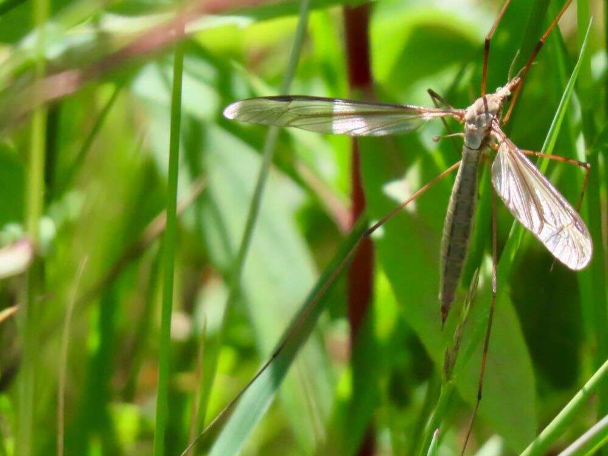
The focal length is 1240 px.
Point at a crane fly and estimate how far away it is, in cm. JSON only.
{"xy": [461, 203], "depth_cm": 11.8}
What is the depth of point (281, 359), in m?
0.116
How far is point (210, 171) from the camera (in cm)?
14.3
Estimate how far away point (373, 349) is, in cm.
13.7
